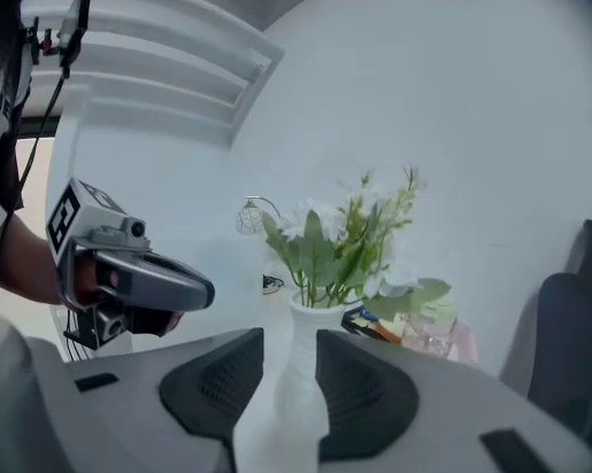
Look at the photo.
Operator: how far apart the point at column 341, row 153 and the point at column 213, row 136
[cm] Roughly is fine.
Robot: The point at column 213, row 136 lies at a distance from the point at column 341, row 153 of about 64 centimetres.
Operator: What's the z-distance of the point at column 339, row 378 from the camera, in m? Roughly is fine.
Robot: The point at column 339, row 378 sits 0.08 metres from the camera.
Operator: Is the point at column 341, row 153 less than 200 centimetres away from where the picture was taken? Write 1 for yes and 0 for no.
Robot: 1
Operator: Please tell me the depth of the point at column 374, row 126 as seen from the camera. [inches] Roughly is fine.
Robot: Looking through the camera, the point at column 374, row 126 is about 22 inches away.
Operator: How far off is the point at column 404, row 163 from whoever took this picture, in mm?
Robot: The camera sees the point at column 404, row 163 at a depth of 495 millimetres.
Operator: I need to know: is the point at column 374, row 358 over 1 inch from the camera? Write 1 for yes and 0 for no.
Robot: 1
